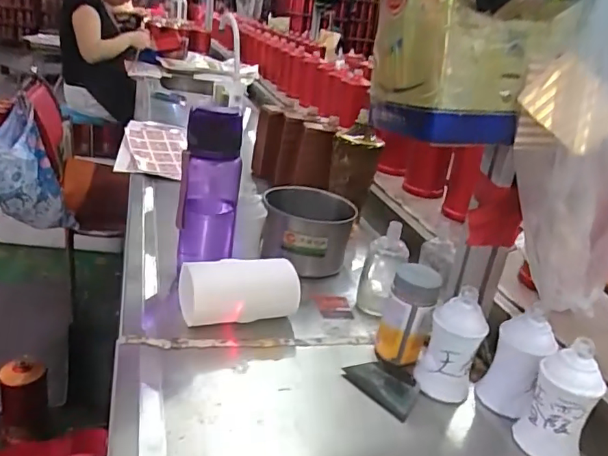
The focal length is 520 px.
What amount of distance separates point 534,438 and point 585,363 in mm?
89

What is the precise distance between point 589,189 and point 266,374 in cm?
34.8

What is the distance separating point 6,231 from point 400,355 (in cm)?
201.1

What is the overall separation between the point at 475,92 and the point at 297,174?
2.285ft

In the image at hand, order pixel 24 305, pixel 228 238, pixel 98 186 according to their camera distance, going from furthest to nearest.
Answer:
pixel 24 305 → pixel 98 186 → pixel 228 238

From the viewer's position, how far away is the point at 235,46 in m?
2.627

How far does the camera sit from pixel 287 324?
624mm

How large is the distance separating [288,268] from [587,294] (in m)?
0.317

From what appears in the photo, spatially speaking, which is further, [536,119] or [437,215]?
[437,215]

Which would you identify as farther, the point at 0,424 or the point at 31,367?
the point at 0,424

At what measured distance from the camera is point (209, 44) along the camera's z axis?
2.789 m

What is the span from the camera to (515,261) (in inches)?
35.20

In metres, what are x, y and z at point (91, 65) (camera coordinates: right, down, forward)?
(-0.974, -0.745, 2.403)

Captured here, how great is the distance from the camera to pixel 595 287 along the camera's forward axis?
44.2 centimetres

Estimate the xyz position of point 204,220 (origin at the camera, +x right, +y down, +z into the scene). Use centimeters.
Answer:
(-13.2, -1.0, 69.3)

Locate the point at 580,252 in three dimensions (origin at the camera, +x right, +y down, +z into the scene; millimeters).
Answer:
(238, 21, 451)

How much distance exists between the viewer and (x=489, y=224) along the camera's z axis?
56.8 centimetres

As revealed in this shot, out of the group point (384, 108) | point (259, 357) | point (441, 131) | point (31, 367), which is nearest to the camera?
point (441, 131)

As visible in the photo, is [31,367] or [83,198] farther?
[83,198]

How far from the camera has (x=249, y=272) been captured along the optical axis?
0.618 metres

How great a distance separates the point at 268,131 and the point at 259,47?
5.855ft

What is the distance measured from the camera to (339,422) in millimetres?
502

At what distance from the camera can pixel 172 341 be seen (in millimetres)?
565
